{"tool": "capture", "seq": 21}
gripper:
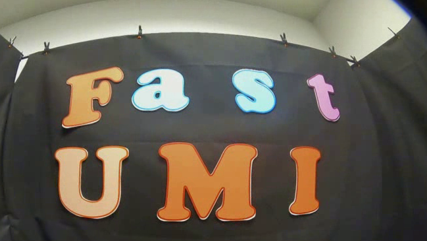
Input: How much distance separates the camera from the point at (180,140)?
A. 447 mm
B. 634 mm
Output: B. 634 mm
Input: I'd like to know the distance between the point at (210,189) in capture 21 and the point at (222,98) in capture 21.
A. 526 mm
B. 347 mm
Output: B. 347 mm
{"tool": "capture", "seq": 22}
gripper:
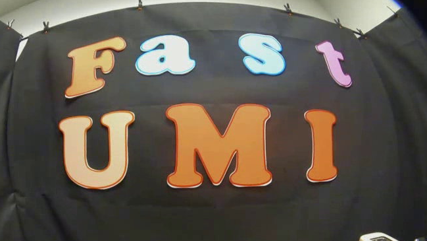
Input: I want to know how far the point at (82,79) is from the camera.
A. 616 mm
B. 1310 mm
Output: A. 616 mm
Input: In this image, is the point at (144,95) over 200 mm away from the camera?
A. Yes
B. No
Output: A. Yes
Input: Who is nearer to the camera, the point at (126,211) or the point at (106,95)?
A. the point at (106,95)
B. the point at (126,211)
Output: B. the point at (126,211)
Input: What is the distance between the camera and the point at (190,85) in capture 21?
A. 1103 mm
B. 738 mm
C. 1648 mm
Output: B. 738 mm
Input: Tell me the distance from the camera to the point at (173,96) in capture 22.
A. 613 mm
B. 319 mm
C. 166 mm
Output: A. 613 mm
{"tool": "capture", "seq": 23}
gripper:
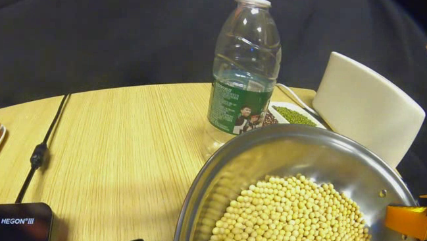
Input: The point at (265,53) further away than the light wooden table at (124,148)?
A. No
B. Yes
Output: A. No
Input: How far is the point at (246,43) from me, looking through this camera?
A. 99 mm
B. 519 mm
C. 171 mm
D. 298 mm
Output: C. 171 mm
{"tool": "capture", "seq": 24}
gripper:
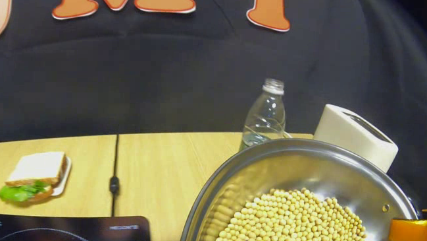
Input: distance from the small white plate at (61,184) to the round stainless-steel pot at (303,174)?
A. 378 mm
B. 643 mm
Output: A. 378 mm
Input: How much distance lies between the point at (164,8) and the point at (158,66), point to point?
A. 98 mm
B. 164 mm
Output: B. 164 mm
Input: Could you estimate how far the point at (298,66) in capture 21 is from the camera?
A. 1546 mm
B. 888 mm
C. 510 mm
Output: B. 888 mm
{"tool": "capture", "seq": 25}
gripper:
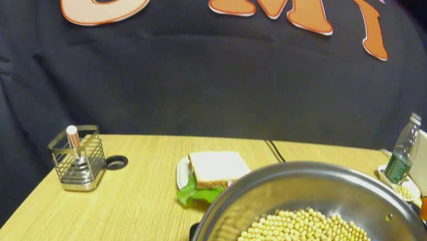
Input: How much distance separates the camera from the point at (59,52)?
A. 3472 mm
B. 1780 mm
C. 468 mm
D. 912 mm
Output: C. 468 mm
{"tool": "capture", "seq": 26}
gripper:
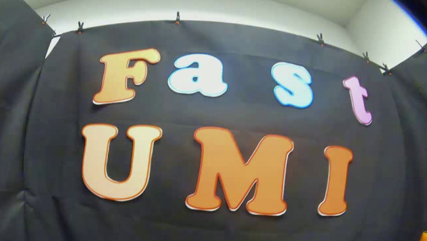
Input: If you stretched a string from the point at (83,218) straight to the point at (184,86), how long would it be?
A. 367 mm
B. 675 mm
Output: B. 675 mm
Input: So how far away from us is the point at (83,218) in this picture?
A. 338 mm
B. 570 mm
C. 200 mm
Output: B. 570 mm
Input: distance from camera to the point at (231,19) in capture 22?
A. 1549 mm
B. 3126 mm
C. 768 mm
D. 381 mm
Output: C. 768 mm
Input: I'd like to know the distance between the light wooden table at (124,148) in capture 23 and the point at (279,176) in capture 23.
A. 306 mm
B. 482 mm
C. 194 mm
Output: C. 194 mm
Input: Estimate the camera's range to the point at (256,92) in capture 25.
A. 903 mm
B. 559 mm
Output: B. 559 mm
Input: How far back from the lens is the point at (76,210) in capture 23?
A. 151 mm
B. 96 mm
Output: A. 151 mm
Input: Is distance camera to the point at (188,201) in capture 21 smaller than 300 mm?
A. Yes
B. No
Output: B. No
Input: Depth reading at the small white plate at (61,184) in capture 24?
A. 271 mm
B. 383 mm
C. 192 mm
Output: A. 271 mm
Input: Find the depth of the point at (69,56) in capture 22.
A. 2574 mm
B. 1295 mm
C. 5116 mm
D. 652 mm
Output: D. 652 mm
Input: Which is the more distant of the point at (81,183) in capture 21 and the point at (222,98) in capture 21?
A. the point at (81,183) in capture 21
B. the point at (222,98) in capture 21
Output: B. the point at (222,98) in capture 21
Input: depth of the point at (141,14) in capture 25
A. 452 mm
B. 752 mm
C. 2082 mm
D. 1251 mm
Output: A. 452 mm
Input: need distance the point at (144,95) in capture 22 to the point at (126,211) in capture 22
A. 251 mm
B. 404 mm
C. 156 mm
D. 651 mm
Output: B. 404 mm
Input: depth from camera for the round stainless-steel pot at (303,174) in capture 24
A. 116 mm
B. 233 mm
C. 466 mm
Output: B. 233 mm
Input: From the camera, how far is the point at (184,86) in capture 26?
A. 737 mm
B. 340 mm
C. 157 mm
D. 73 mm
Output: A. 737 mm
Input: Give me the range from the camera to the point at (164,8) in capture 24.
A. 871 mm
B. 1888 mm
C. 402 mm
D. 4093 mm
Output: C. 402 mm
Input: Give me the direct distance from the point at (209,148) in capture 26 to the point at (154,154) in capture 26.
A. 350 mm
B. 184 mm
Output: B. 184 mm
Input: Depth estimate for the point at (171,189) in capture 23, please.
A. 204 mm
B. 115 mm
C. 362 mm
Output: A. 204 mm
